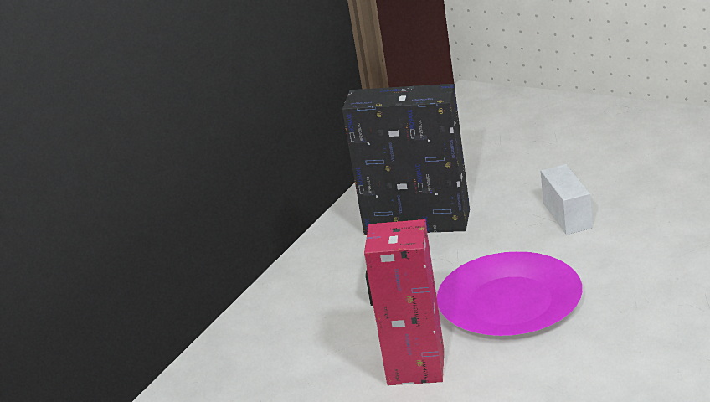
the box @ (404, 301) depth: 5.2 feet
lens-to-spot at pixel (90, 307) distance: 6.5 feet
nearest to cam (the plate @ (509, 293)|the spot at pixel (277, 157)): the plate @ (509, 293)
